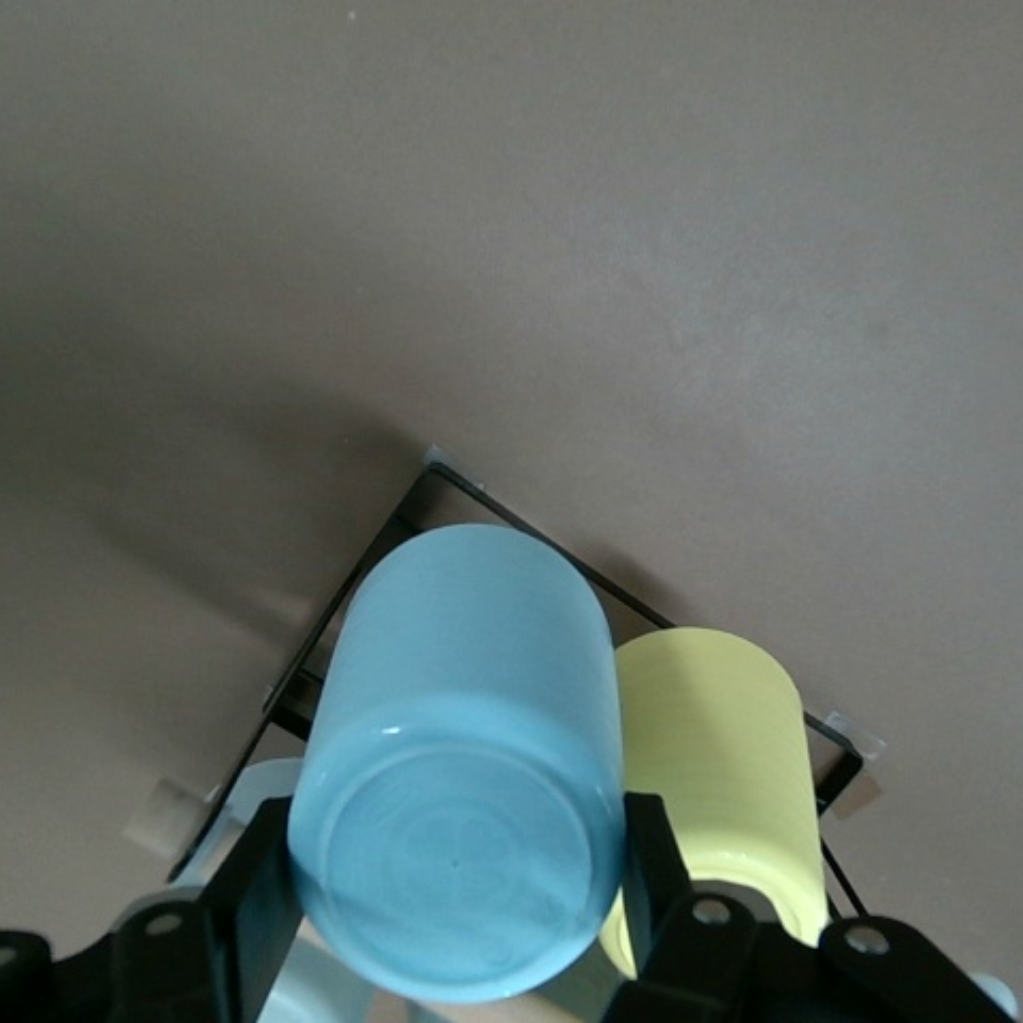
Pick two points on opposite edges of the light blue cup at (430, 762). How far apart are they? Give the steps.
Physical span ≈ 5.4 cm
Opposite edges: (305, 762), (621, 762)
Apparent span = 621 − 305 = 316 px
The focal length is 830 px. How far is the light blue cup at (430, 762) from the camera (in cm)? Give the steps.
Depth = focal length × physical span ÷ apparent span = 830 × 5.4 ÷ 316 = 14.2 cm
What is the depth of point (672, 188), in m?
0.306
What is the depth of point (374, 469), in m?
0.334
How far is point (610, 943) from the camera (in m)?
0.206
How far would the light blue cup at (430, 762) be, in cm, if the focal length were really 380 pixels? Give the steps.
Depth = focal length × physical span ÷ apparent span = 380 × 5.4 ÷ 316 = 6.5 cm
